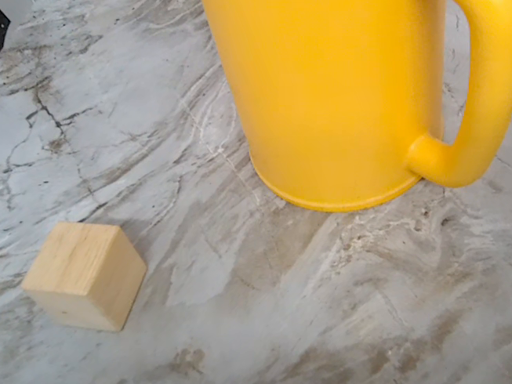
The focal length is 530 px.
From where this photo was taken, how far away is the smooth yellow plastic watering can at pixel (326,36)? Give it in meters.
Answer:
approximately 0.171 meters
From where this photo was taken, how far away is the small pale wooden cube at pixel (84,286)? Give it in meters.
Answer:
approximately 0.196 meters
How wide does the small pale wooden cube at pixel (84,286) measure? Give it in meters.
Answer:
approximately 0.040 meters
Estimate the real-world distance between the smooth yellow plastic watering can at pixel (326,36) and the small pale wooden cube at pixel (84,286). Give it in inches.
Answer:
approximately 4.8 inches
